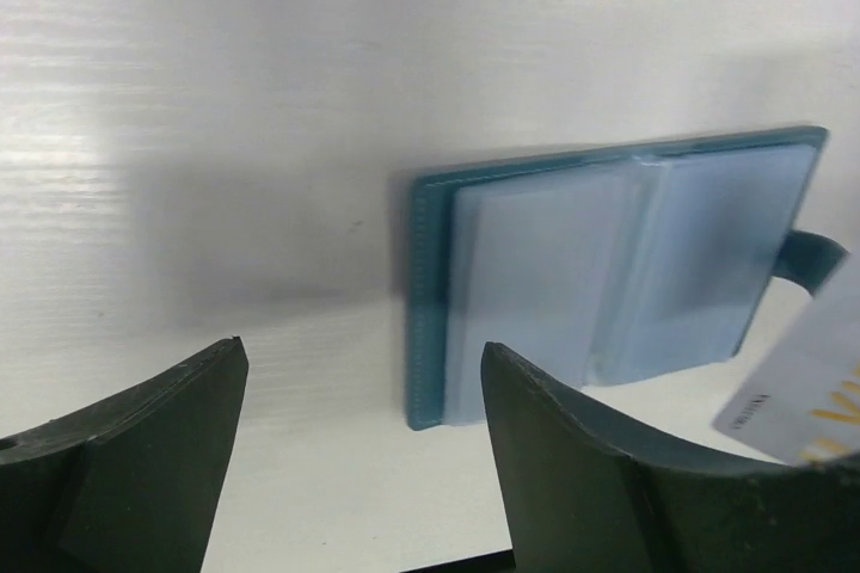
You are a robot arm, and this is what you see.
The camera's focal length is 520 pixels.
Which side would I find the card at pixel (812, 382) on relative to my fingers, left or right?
right

